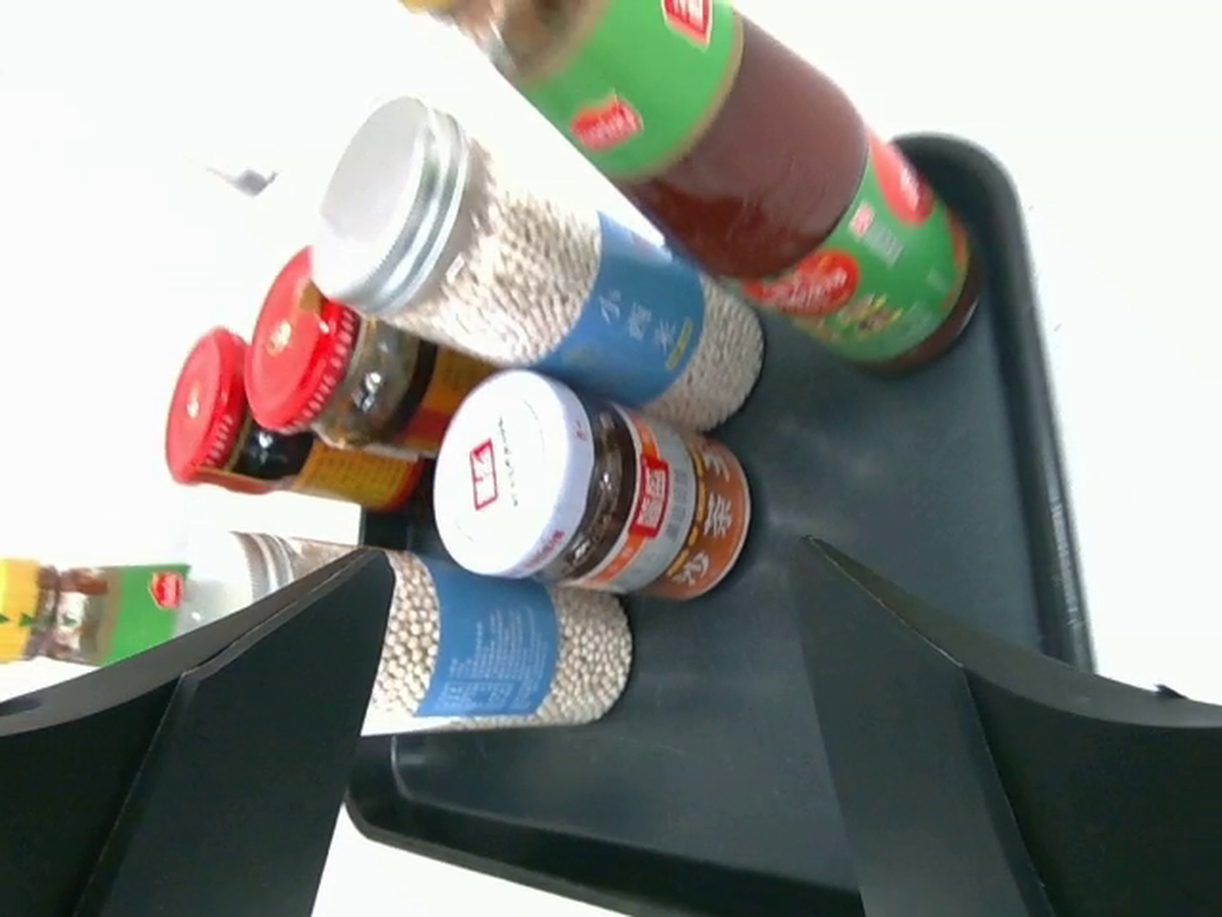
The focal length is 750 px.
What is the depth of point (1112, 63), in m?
0.218
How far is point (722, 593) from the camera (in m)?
0.272
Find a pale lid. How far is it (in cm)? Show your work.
Location: (516, 463)
Opposite edges: (492, 574), (534, 372)
Apparent span = sqrt((534 - 492)**2 + (574 - 372)**2) = 206 px
Real span ~ 5.9 cm
Depth = focal length * real span / apparent span = 750 * 5.9 / 206 = 21.5 cm
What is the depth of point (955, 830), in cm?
7.9
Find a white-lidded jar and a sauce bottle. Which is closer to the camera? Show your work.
White-lidded jar: pixel (562, 486), depth ~ 20.4 cm
Sauce bottle: pixel (722, 134), depth ~ 14.8 cm
Depths: 14.8 < 20.4
Answer: sauce bottle
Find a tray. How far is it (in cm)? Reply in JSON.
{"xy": [690, 803], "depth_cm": 26.2}
